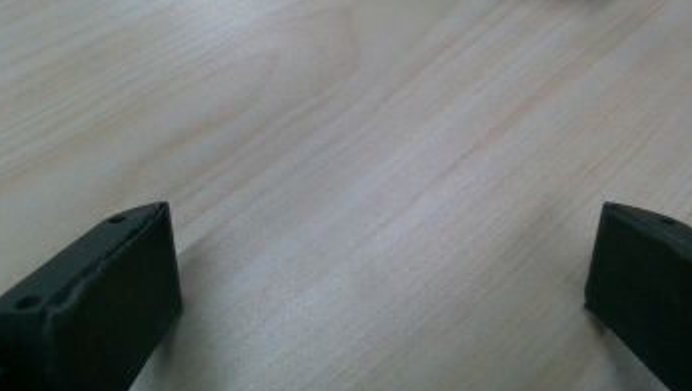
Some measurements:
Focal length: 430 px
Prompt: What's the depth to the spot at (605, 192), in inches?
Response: Roughly 4.6in.

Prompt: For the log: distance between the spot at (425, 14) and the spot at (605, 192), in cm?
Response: Just about 7.9cm.

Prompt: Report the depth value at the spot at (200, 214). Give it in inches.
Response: Looks like 4.5in.

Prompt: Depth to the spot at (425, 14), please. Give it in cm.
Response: Close to 14.5cm.

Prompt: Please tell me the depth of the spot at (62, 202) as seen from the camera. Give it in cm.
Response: About 11.4cm from the camera.

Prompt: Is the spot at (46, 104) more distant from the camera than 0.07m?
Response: Yes

